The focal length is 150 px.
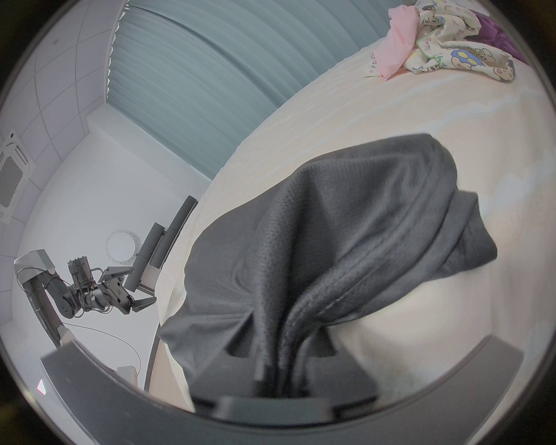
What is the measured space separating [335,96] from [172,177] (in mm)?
2484

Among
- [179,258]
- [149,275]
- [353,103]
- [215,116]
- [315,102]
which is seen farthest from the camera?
[149,275]

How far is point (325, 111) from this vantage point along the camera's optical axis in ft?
0.76

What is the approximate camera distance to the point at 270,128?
542mm

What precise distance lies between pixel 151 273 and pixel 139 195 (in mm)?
1164

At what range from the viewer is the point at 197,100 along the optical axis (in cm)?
127.3

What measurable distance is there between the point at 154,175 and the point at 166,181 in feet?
0.69

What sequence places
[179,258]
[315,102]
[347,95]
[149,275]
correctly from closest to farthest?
1. [347,95]
2. [315,102]
3. [179,258]
4. [149,275]

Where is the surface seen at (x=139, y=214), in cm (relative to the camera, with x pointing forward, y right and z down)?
(167.7, -196.8, -11.6)

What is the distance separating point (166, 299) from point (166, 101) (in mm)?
2244

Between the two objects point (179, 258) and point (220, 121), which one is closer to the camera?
point (179, 258)

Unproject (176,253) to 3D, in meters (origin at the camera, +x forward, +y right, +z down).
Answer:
(0.563, -0.431, 0.131)

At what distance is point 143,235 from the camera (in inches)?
65.82

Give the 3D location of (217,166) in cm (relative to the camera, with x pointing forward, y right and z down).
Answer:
(212.7, -92.7, -86.4)

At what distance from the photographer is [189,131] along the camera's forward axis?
1.64m

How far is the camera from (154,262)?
164.9cm

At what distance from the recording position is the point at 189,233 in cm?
55.8

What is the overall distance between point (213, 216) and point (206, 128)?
1822 mm

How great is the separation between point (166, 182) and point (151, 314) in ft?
6.38

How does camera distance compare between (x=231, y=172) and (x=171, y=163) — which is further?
(x=171, y=163)

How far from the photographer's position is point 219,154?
1922 millimetres

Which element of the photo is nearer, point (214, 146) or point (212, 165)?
point (214, 146)

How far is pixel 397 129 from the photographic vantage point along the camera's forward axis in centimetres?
9.4
